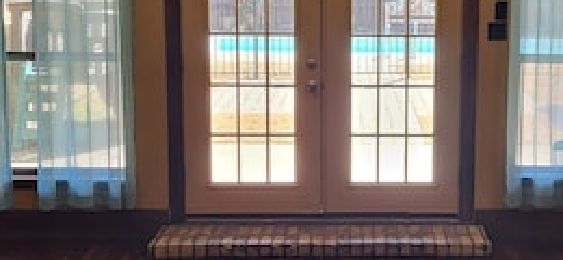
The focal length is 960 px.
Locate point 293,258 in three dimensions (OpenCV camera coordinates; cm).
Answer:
(7, 71, 530)

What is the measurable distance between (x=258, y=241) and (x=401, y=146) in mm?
1012

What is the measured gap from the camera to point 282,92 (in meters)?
5.60

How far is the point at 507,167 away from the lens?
542cm

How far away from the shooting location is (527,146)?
539cm

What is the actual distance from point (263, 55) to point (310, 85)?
1.06 ft

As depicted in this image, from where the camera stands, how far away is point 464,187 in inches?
220

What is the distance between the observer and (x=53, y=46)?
5469 millimetres

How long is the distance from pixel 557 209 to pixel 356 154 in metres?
1.23

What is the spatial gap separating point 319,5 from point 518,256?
5.95 feet

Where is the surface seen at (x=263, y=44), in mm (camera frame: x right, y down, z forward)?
(-100, -490, 5535)

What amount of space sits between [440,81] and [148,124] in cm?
170

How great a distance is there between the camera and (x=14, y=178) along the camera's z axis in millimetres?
5738

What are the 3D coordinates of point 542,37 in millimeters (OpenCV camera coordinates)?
(1459, -516, 5244)

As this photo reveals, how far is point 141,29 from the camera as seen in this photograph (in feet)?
18.1

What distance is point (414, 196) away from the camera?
5.66m

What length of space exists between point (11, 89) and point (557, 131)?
3.09 m

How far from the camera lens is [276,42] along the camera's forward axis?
5.53 metres
